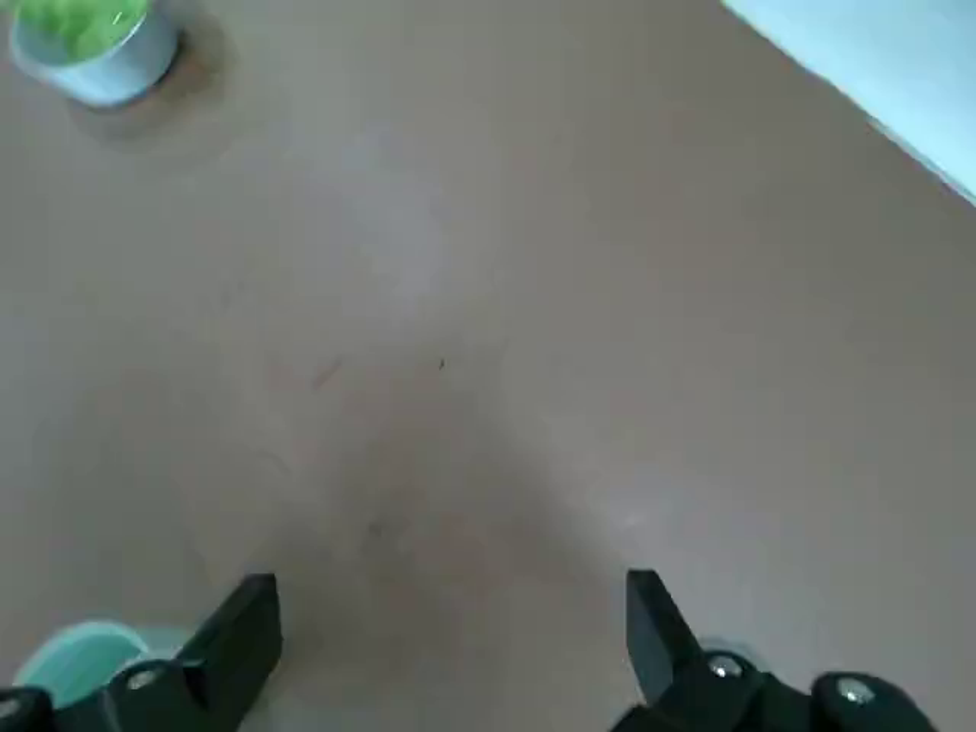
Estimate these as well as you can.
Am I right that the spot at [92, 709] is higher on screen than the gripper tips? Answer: no
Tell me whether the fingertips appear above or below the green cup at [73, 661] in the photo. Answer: above
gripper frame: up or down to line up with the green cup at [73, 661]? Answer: down
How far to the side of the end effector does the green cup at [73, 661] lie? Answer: left: 18.1 cm
